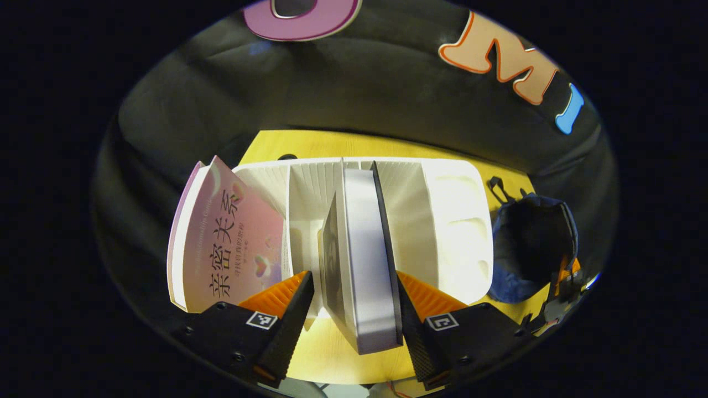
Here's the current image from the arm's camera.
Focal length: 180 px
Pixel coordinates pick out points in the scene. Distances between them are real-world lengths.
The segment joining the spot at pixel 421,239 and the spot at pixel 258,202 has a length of 23 cm.
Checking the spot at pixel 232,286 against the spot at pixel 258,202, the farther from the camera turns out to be the spot at pixel 258,202.
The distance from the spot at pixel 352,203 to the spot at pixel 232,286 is 15 cm.
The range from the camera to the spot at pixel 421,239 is 22 cm.
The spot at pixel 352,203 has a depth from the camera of 13 cm.
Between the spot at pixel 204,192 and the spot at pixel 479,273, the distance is 34 cm.
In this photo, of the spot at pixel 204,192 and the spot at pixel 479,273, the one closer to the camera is the spot at pixel 204,192.
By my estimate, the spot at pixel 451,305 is 8 cm from the camera.
